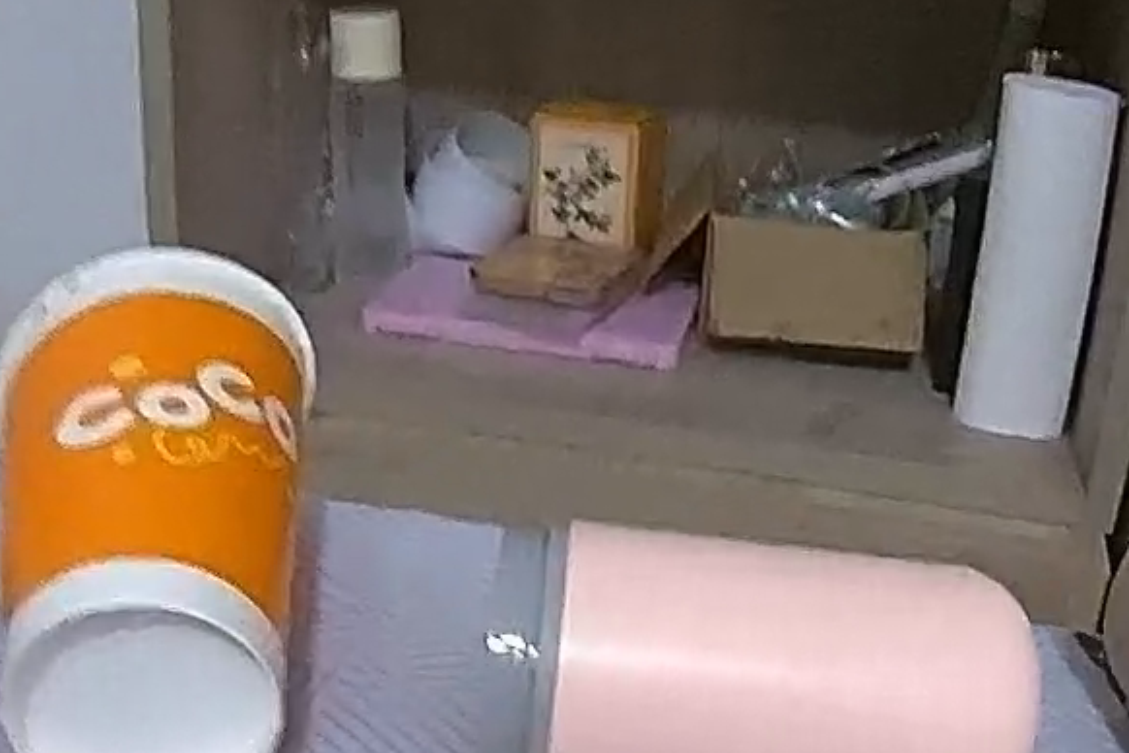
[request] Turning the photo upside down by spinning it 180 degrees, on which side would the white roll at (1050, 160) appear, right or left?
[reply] left
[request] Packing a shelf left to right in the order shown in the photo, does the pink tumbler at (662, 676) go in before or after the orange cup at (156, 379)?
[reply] after
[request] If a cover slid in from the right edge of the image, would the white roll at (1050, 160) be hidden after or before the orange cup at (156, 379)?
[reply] before
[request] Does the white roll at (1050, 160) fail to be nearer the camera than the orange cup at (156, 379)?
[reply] yes
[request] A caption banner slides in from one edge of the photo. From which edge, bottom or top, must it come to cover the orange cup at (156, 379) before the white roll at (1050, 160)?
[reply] bottom
